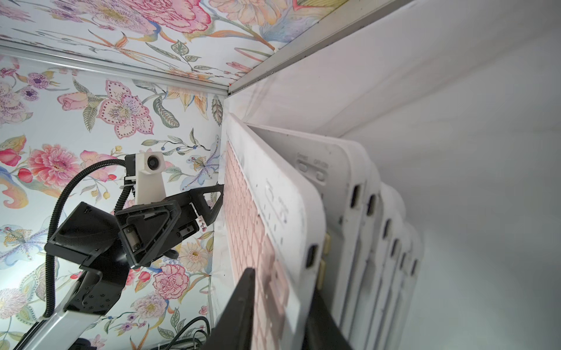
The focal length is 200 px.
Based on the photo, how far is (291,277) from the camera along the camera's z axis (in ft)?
0.21

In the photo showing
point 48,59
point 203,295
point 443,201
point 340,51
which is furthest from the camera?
point 203,295

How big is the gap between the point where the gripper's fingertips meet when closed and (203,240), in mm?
817

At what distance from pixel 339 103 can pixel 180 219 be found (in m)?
0.28

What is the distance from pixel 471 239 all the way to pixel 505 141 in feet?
0.12

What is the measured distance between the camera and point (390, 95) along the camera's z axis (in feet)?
0.38

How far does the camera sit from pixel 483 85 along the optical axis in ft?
0.26

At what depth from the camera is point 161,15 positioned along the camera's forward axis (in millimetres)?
283

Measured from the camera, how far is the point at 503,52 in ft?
0.24

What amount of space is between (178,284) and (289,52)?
922 millimetres

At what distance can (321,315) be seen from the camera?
65 mm

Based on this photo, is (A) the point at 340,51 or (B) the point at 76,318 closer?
(A) the point at 340,51

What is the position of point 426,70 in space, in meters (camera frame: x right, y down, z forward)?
(0.076, -0.046, 0.098)

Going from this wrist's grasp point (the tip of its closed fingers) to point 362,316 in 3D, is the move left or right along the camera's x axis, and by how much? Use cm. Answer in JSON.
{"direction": "right", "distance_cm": 3.9}

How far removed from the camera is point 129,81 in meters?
0.61

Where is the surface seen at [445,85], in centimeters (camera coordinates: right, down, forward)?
(7.9, -3.6, 9.0)

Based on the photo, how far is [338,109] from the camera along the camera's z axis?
0.511 feet

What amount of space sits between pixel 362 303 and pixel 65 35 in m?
0.66

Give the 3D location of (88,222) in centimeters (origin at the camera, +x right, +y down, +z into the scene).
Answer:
(-26.2, 7.2, 27.6)

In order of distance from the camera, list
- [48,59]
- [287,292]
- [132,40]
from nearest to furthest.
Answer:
[287,292]
[132,40]
[48,59]

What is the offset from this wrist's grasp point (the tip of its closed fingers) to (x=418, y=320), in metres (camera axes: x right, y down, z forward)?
(0.071, 0.020, 0.002)

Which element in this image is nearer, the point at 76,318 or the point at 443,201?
the point at 443,201

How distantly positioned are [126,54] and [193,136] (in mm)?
288

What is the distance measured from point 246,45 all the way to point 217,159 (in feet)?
1.64

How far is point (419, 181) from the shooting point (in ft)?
0.32

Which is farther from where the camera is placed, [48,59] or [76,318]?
[48,59]

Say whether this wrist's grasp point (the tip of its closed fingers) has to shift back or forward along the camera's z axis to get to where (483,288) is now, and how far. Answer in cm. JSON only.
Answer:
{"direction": "back", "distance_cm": 1.8}
